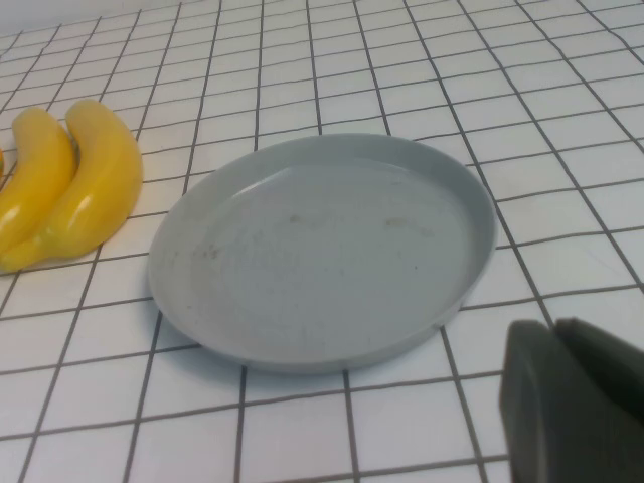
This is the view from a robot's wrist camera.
Operator: How far back from the lens is the empty grey-blue plate seen at column 322, row 247? Give it in inches.
Robot: Around 14.1 in
Operator: How much farther into the scene does point column 493, row 56 lie than point column 203, row 272? Give it in inches.
Robot: Around 5.7 in
Operator: Along the viewing direction, how far away is point column 221, row 421? Give it in inches.
Robot: Around 11.1 in
Operator: Let me know the depth of point column 303, row 237. Give it in inches.
Robot: Around 14.4 in
Operator: Tell me the distance from the viewpoint to point column 582, row 350. Give it in inches.
Robot: Around 3.6 in
Operator: Distance of point column 555, row 317 from the lens? Give it in inches.
Robot: Around 11.5 in
Operator: what is distance of point column 491, row 320 to the camera
Give it in inches.
Robot: Around 11.7 in
Operator: Straight-line distance, the empty grey-blue plate seen at column 322, row 247 to point column 582, row 350? Give it in inches.
Robot: Around 10.6 in
